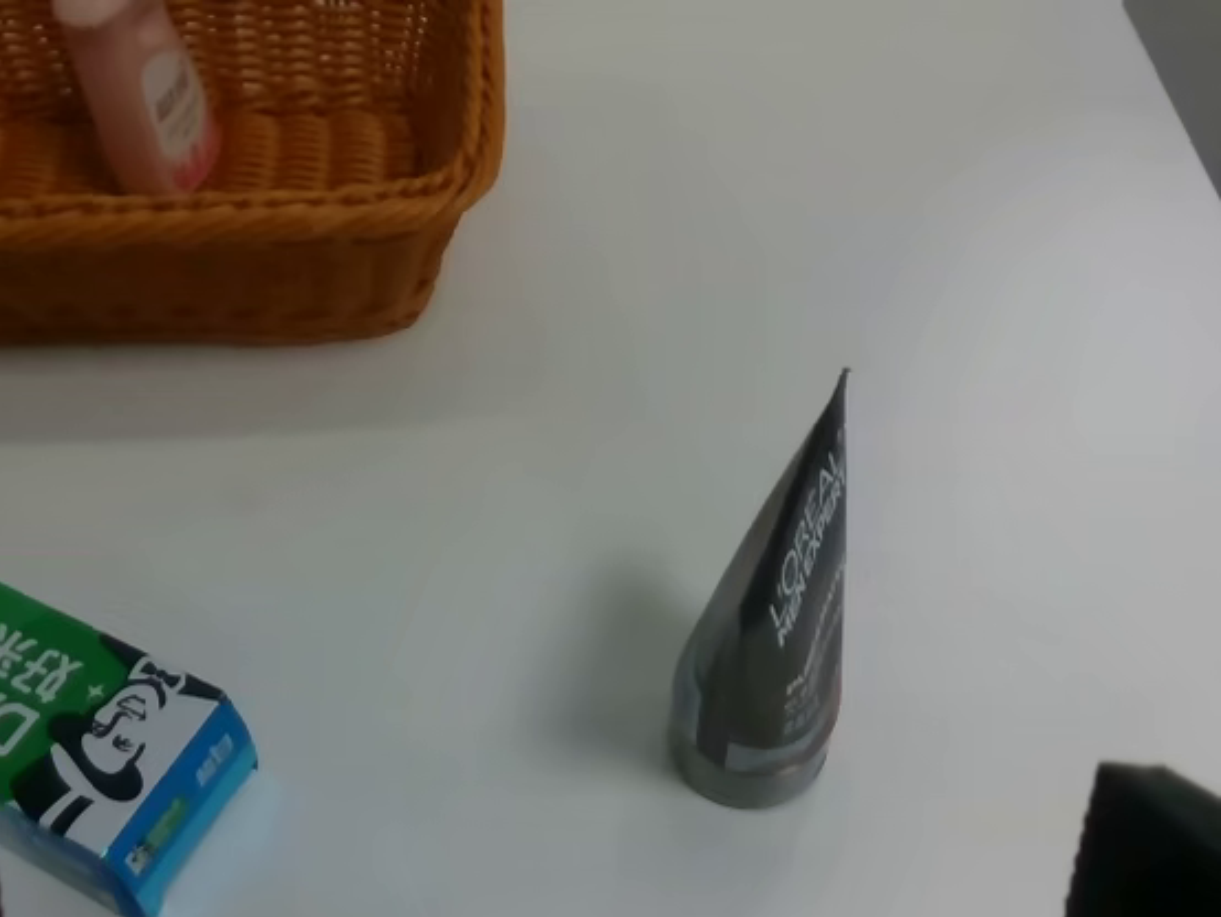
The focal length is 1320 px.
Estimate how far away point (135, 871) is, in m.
0.365
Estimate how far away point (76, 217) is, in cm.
42.9
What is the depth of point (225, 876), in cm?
39.0
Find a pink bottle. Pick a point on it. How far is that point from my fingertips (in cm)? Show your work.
Where the fingertips would meet: pixel (563, 878), depth ≈ 12.0 cm
Pink bottle: pixel (146, 98), depth ≈ 50.3 cm
Forward = object depth − fingertip depth = 50.3 − 12.0 = 38.3 cm
Right of the fingertips ≈ -14.2 cm
Down from the fingertips ≈ -19.6 cm
Total distance = √(forward² + right² + down²) = √(38.3² + (-14.2)² + (-19.6)²) = 45.3 cm
